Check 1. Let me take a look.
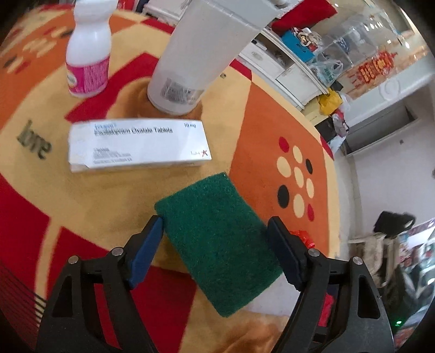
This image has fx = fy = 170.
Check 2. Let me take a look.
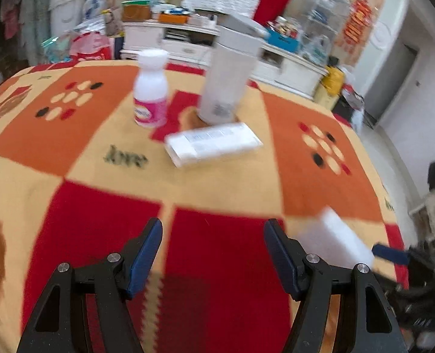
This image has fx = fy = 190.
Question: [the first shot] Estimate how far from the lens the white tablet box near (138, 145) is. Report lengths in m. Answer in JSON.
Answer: {"estimate_m": 0.120}

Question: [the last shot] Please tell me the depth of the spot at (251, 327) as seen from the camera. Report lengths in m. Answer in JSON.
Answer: {"estimate_m": 0.127}

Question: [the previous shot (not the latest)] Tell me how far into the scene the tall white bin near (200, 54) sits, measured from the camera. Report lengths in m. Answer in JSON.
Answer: {"estimate_m": 0.111}

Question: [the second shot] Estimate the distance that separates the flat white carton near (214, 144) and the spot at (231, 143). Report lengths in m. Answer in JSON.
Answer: {"estimate_m": 0.024}

